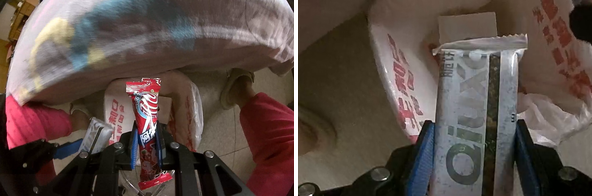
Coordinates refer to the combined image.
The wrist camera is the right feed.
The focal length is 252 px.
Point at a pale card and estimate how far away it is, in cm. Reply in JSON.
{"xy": [466, 27], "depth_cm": 39.8}
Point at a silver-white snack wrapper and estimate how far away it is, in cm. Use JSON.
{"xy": [477, 116], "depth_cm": 11.0}
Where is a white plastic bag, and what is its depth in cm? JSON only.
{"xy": [394, 71], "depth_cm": 25.1}
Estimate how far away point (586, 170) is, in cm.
50.1
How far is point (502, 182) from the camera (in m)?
0.099
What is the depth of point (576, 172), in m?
0.075
